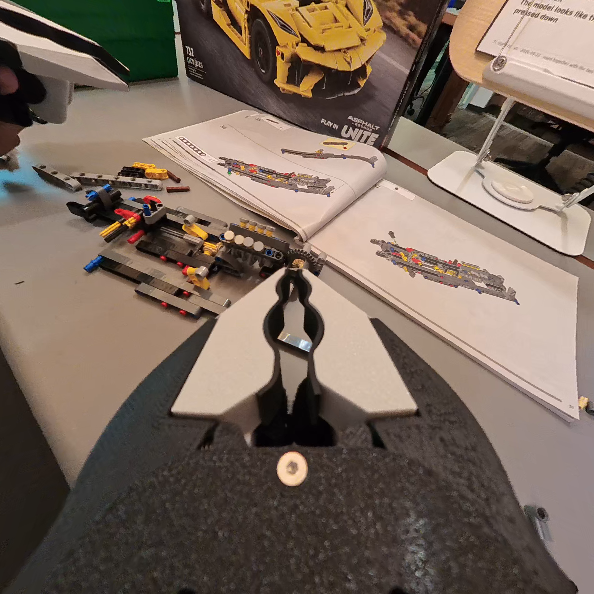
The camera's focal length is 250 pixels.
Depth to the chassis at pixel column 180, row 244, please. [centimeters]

23.3

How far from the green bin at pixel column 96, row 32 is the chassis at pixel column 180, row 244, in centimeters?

38.0

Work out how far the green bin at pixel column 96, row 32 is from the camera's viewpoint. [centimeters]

34.7

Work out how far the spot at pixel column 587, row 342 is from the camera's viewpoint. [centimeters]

24.0

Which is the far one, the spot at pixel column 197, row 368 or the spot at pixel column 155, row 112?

spot at pixel column 155, row 112

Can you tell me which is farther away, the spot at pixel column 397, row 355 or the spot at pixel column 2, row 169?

spot at pixel column 2, row 169

